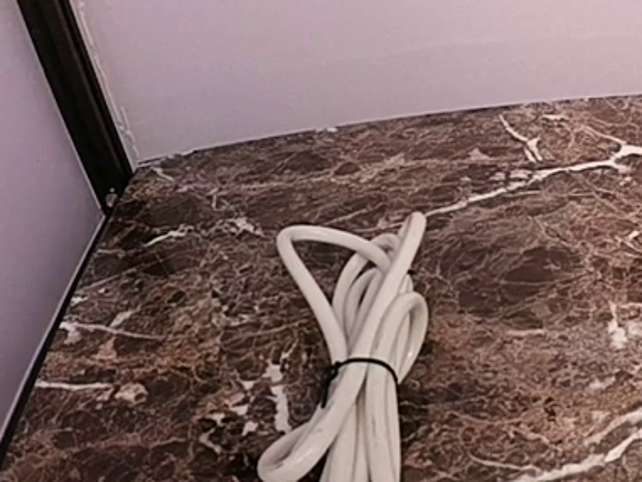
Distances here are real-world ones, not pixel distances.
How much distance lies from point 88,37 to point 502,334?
0.38 meters

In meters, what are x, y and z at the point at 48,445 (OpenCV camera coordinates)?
(-0.123, 0.092, 0.230)

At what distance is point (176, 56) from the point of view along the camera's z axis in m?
0.44

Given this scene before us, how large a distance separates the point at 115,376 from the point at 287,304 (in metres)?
0.09

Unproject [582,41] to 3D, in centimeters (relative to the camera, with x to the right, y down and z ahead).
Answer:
(21.1, -16.3, 41.8)

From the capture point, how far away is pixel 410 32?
423 millimetres

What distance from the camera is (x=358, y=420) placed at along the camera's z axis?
0.581 feet

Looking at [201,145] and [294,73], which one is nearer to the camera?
[294,73]

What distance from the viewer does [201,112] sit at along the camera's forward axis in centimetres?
46.4

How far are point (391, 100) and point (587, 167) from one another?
177mm

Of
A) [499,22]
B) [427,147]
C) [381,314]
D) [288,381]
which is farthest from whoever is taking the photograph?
[499,22]

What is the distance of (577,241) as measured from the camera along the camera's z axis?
10.97 inches

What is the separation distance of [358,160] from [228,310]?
0.15m

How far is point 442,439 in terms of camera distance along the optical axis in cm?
20.4

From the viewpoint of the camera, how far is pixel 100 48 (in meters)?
0.43

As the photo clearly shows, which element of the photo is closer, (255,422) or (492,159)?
(255,422)

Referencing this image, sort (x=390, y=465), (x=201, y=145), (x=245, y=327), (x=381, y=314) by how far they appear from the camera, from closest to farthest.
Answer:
1. (x=390, y=465)
2. (x=381, y=314)
3. (x=245, y=327)
4. (x=201, y=145)

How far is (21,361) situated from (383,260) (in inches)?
9.02

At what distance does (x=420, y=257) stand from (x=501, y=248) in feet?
0.14

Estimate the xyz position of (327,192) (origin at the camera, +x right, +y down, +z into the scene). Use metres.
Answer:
(0.004, -0.030, 0.357)

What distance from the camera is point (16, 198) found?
0.35 meters

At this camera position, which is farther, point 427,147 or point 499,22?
point 499,22

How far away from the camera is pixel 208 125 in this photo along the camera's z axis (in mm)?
471
